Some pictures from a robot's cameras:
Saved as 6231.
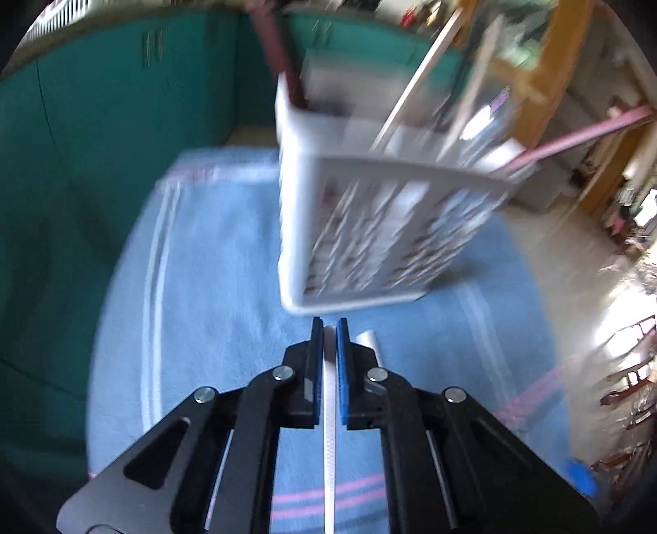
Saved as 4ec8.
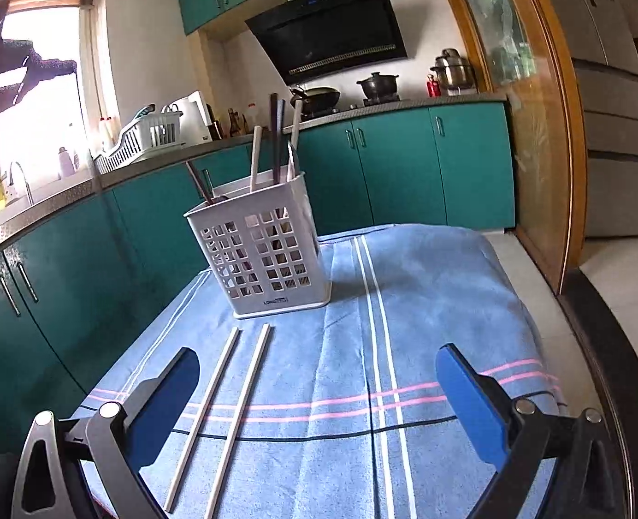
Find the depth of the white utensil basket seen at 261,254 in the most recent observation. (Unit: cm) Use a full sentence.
Looking through the camera, the white utensil basket seen at 261,254 in the most recent observation is about 32.4cm away.

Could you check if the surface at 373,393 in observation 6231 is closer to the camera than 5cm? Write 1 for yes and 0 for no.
0

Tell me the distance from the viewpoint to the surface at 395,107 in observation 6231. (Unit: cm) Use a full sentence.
The surface at 395,107 in observation 6231 lies at roughly 13.5cm from the camera.

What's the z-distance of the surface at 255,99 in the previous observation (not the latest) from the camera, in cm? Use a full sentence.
Along the camera's viewing axis, the surface at 255,99 in the previous observation (not the latest) is 113.9cm out.

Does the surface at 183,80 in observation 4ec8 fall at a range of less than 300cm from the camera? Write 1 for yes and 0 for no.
1

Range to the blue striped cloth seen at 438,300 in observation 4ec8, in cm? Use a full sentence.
The range from the camera to the blue striped cloth seen at 438,300 in observation 4ec8 is 29.4cm.

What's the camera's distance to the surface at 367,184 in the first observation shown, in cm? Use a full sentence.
The range from the camera to the surface at 367,184 in the first observation shown is 10.1cm.

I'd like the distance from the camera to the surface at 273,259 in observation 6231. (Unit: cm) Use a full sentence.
The surface at 273,259 in observation 6231 is at a depth of 23.1cm.

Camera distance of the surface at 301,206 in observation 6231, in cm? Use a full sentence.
The surface at 301,206 in observation 6231 sits 10.8cm from the camera.

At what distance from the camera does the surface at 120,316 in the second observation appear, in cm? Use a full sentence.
The distance from the camera to the surface at 120,316 in the second observation comes out to 61.6cm.

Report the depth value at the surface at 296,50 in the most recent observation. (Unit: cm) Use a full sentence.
The camera depth at the surface at 296,50 in the most recent observation is 153.4cm.

